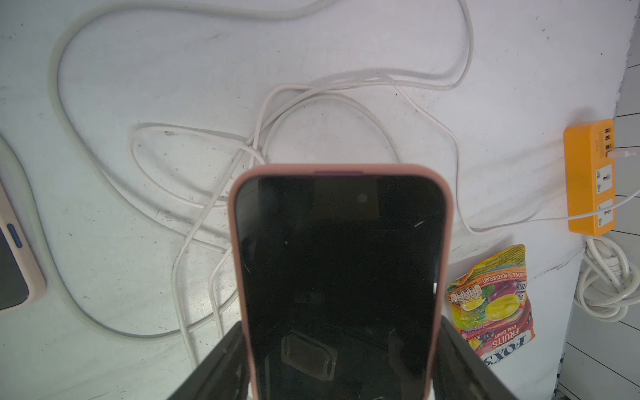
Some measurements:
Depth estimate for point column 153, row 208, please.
0.205 m

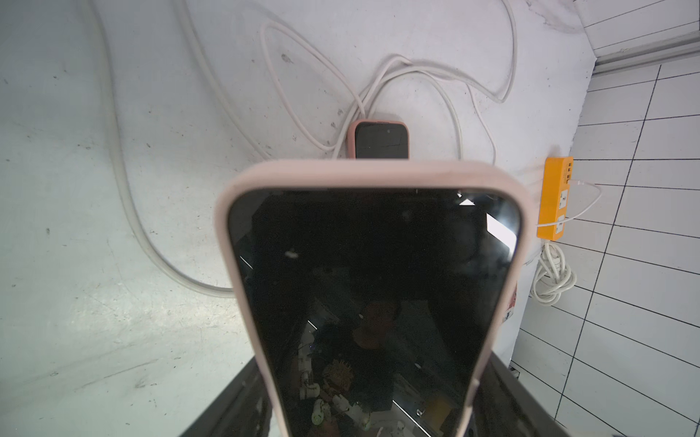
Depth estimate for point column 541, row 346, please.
0.566 m

